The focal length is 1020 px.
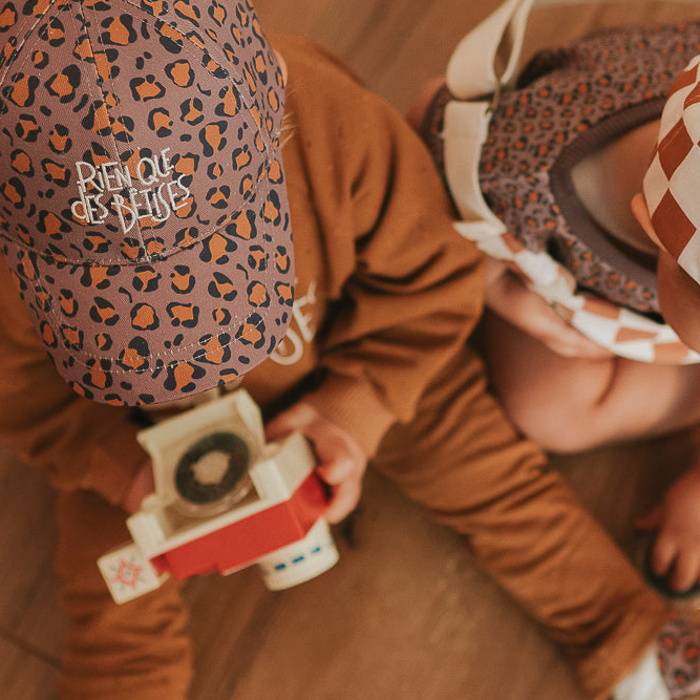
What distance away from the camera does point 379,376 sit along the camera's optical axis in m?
0.76

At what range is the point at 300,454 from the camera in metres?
0.68

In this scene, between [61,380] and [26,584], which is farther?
[26,584]

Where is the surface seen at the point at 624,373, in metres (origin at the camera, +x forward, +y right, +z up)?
(0.82, 0.23, -0.02)

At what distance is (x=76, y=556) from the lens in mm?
819

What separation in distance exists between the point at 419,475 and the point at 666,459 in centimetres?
23

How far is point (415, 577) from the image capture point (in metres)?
0.88

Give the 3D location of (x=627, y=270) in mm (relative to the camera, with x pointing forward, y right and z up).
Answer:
(682, 190, 55)

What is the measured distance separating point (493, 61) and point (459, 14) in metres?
0.22

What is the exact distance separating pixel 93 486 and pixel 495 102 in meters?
0.41

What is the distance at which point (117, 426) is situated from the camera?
0.78 metres

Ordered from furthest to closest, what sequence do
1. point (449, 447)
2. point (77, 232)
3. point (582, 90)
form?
point (449, 447), point (582, 90), point (77, 232)

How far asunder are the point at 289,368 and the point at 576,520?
0.27 meters

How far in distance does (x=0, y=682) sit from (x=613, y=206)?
0.64 metres

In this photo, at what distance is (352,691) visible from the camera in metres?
0.87

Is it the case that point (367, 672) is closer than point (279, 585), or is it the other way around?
point (279, 585)

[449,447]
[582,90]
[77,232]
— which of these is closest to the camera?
[77,232]

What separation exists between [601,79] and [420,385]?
0.84ft

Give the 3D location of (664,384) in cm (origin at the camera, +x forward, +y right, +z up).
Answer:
(82, 26, -3)

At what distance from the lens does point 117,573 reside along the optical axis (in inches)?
26.4

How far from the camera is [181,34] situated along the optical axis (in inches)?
19.9

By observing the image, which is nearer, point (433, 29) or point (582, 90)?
point (582, 90)

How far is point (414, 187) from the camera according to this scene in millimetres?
697
